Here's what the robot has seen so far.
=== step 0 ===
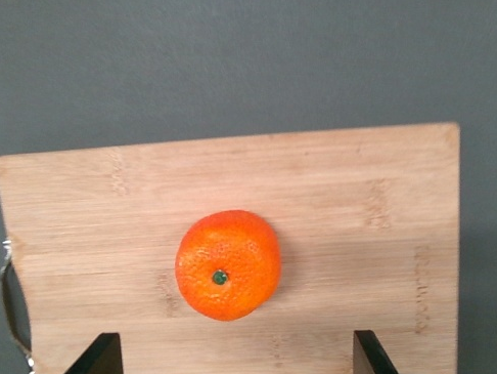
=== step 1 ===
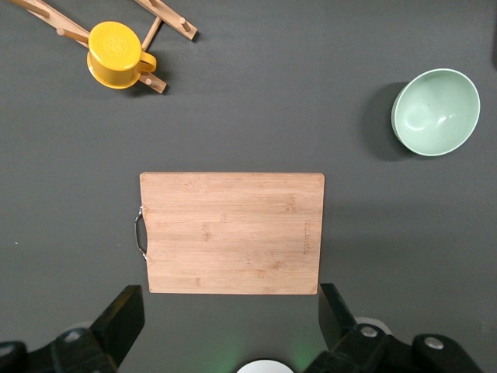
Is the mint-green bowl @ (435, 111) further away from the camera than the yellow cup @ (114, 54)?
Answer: Yes
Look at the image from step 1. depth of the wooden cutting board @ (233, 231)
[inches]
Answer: Around 22.2 in
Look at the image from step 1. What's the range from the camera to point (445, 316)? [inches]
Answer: Around 24.2 in
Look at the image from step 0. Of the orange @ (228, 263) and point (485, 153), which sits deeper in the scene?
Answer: Point (485, 153)
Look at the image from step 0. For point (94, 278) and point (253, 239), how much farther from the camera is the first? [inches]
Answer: Around 2.4 in
